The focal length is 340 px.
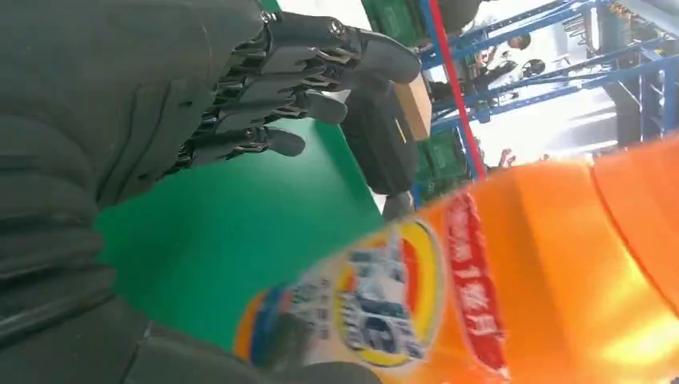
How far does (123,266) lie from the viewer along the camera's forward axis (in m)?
0.31

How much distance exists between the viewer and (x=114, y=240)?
0.31m

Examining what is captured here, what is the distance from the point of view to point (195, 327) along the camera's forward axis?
0.36m

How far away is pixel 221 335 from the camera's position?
38.1cm
